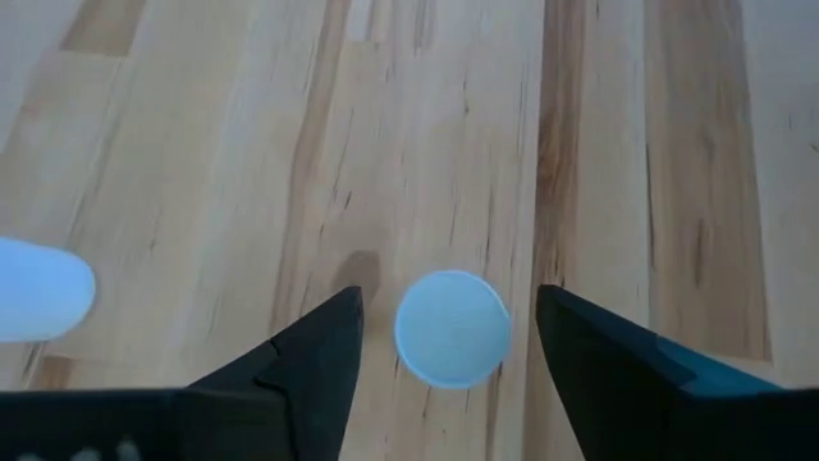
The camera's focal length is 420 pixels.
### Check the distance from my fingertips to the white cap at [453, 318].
17 millimeters

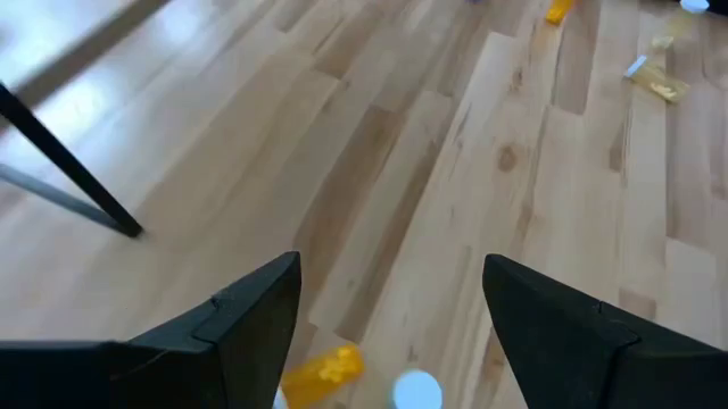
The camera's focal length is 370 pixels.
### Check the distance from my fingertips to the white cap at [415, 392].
129 millimeters

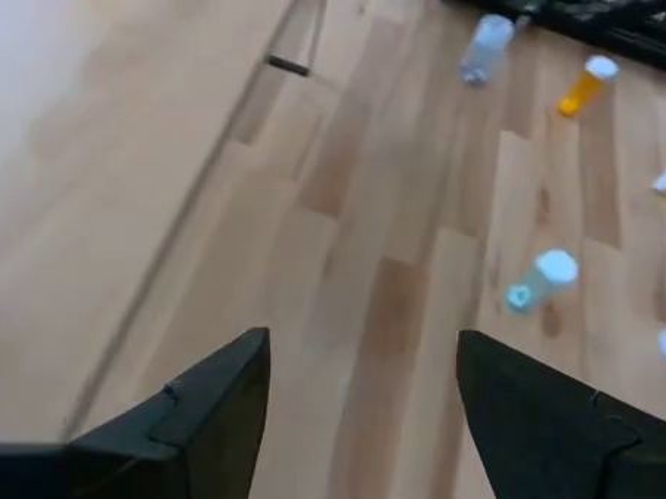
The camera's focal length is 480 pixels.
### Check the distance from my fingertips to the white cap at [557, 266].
288 millimeters

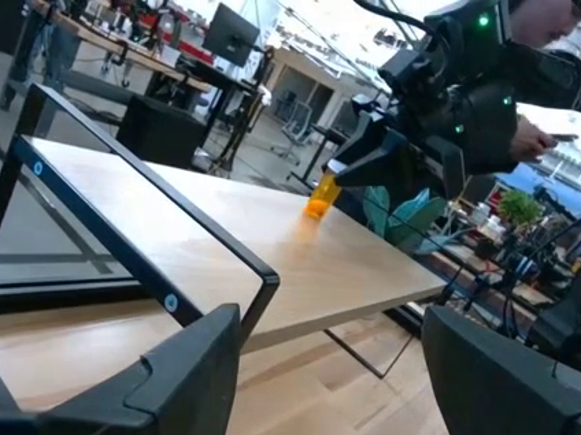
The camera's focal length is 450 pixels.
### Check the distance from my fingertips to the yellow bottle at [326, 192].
368 millimeters

